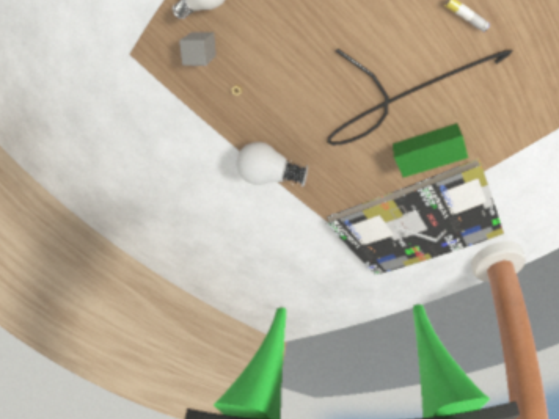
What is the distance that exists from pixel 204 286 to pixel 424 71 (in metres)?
0.574

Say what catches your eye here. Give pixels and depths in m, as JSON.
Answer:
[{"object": "block", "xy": [429, 149], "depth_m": 0.302}, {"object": "bulb", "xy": [267, 165], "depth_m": 0.346}, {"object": "battery", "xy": [467, 14], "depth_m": 0.211}, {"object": "book", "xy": [423, 214], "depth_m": 0.387}]

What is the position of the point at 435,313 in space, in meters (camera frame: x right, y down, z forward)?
(1.243, 0.887, 2.431)

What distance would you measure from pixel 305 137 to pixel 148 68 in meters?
0.196

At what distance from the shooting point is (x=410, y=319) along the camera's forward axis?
8.398ft

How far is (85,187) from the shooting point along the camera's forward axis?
52.0cm

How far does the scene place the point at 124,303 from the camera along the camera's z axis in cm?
60.2

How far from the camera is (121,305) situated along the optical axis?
59.6cm

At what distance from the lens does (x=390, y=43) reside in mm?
259

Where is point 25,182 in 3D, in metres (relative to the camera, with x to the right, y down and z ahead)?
(-0.511, -0.035, 0.533)

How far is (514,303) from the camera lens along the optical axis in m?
0.362

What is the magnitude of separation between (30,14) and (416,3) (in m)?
0.463

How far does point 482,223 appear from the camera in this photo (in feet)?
1.244

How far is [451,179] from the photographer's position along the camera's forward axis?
339 mm
